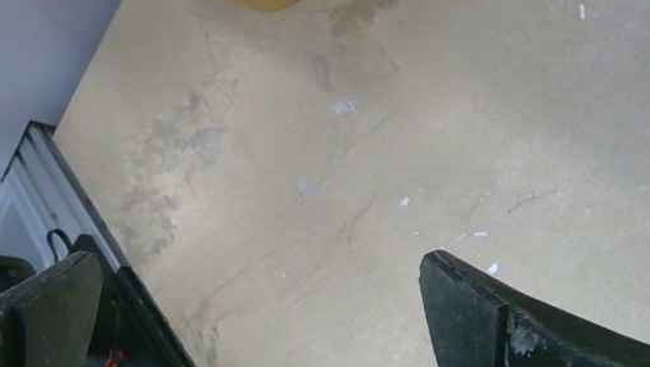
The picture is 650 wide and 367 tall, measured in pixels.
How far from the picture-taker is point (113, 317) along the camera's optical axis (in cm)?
50.1

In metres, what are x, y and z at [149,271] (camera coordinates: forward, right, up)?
(0.510, -0.167, -0.084)

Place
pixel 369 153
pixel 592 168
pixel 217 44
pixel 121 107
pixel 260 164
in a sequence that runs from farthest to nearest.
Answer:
pixel 121 107
pixel 217 44
pixel 260 164
pixel 369 153
pixel 592 168

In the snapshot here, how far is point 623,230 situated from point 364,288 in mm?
159

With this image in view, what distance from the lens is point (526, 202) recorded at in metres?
0.338

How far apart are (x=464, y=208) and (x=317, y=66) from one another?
0.530 ft

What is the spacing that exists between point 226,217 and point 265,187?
4.7cm

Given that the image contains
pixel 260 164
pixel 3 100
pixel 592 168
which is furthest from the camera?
pixel 3 100

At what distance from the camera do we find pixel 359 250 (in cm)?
39.4

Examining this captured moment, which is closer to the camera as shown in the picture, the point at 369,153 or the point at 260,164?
the point at 369,153

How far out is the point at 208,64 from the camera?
504mm

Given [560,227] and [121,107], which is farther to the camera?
[121,107]

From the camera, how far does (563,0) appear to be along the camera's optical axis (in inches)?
13.54

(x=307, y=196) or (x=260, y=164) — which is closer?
(x=307, y=196)

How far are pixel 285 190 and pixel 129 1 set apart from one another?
31.2 centimetres

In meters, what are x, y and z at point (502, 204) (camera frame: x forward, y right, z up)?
(0.345, 0.105, -0.013)

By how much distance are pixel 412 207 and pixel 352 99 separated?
0.310ft

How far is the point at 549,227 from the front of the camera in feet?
1.080

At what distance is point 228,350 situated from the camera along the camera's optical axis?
44.5 cm

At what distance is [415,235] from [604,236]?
0.355ft

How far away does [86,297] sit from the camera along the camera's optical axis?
132mm

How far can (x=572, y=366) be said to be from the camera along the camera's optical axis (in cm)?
8.0

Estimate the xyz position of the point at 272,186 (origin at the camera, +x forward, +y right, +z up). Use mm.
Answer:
(443, -43, -3)
